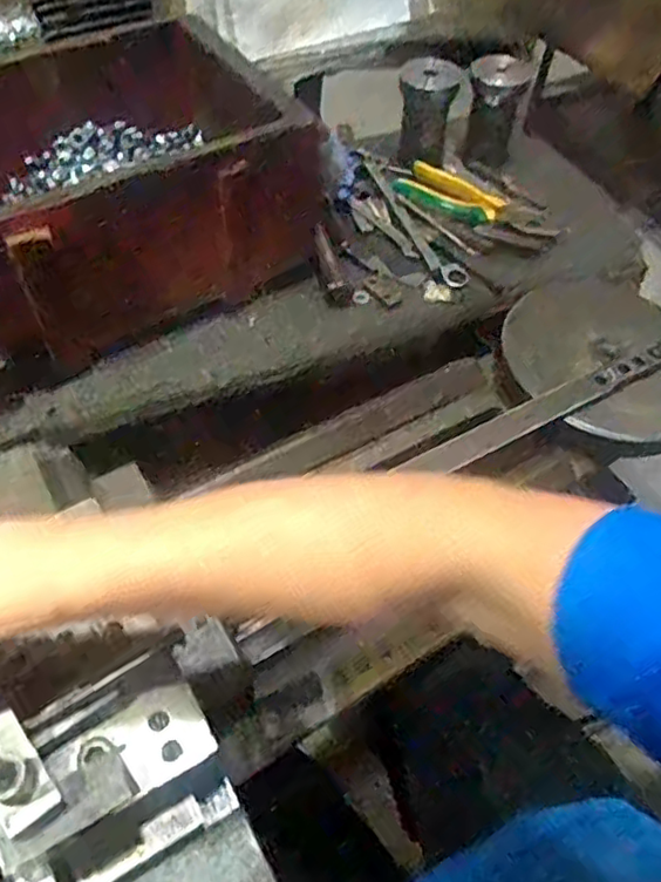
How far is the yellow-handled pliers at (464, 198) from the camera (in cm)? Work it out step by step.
Opposite edges: (386, 169), (542, 221)
True span parallel to the image plane ≈ 18.5 cm
Span in the image = sqrt((542 - 386)^2 + (221 - 169)^2) = 164 px
Focal length ≈ 710 px
Depth = focal length * true span / span in the image = 710 * 18.5 / 164 = 80.1 cm
